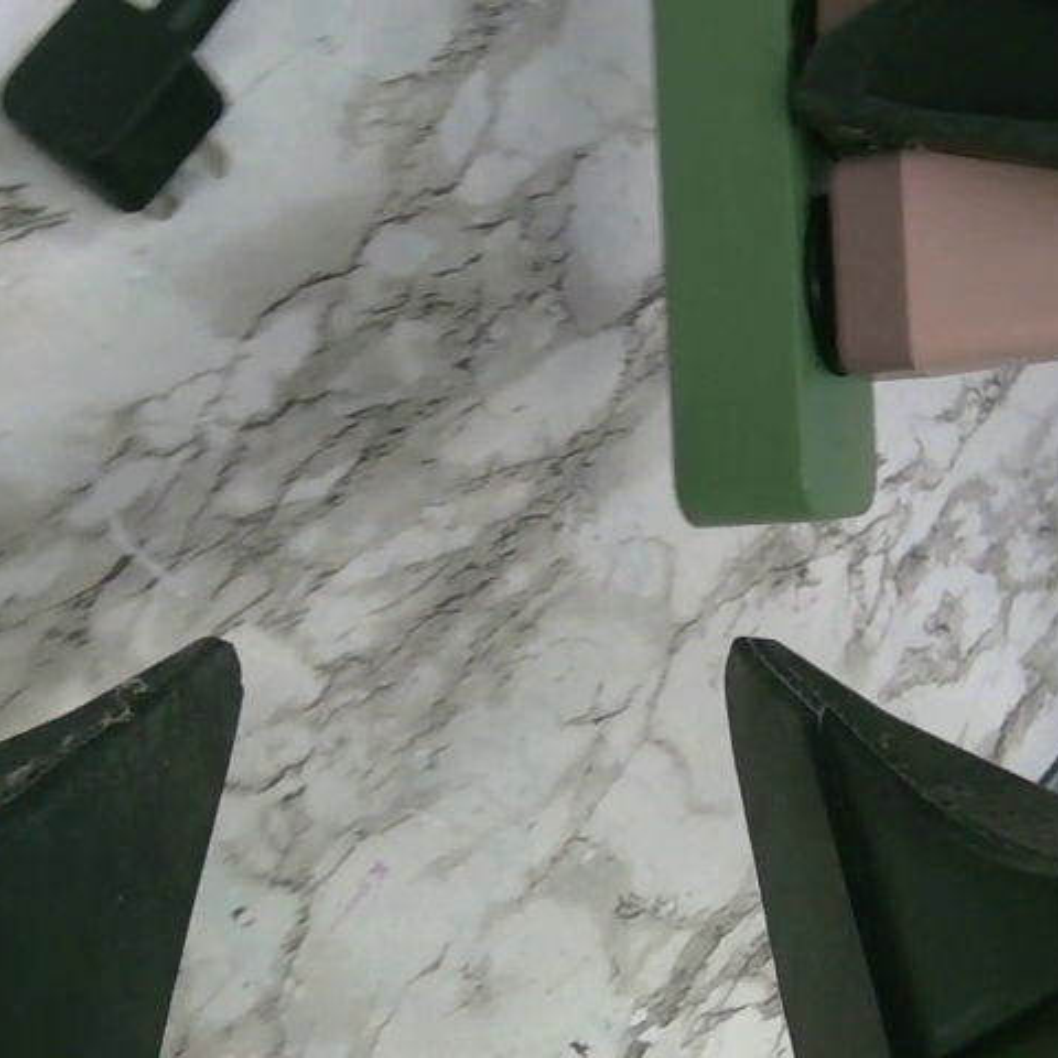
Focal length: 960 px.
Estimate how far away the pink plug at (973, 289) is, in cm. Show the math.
True span ≈ 3.5 cm
Edges: (969, 159), (976, 369)
Apparent span = √((976 - 969)² + (369 - 159)²) = 210 px
Depth = focal length · true span / apparent span = 960 · 3.5 / 210 = 16.0 cm
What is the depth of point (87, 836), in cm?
9.5
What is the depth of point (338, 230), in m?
0.244
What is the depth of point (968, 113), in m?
0.152
